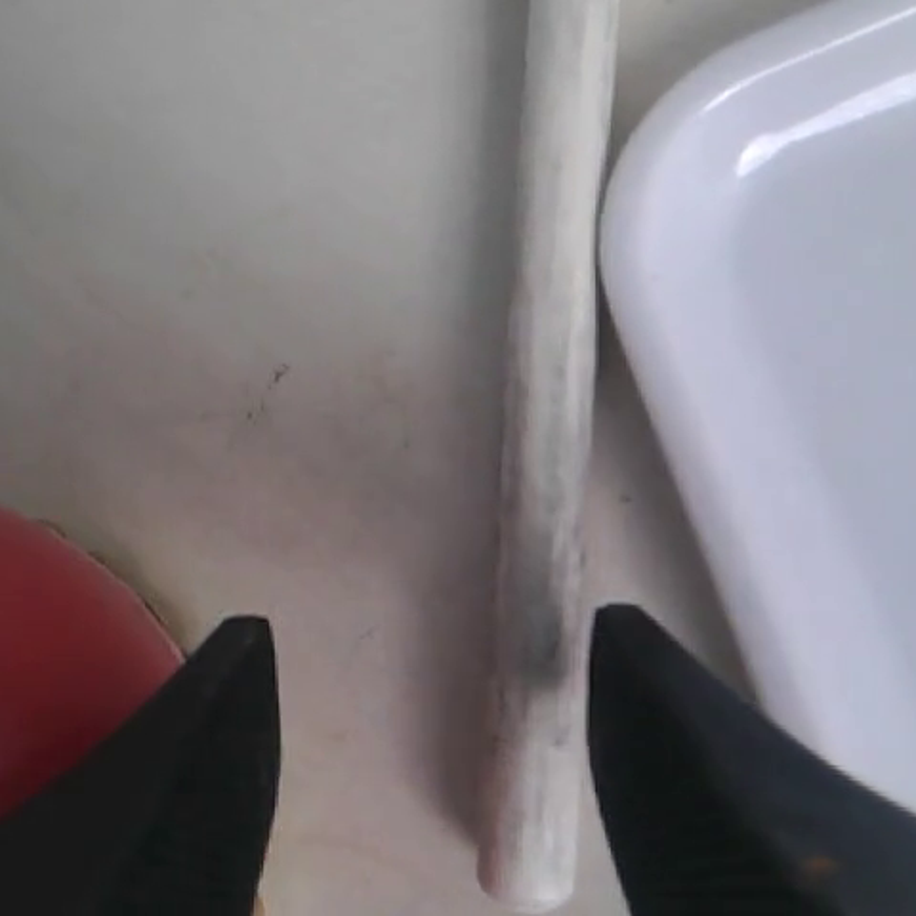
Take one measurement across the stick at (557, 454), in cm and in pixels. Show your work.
Real span: about 1.2 cm
Opposite edges: (504, 452), (586, 456)
Span in pixels = sqrt((586 - 504)^2 + (456 - 452)^2) = 82 px
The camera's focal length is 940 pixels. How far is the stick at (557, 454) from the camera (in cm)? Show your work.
Distance = focal length * real span / span in pixels = 940 * 1.2 / 82 = 13.8 cm
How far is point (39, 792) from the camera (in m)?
0.08
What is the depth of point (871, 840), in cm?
6.8
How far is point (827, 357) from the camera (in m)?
0.14
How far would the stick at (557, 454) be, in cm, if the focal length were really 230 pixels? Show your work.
Distance = focal length * real span / span in pixels = 230 * 1.2 / 82 = 3.4 cm
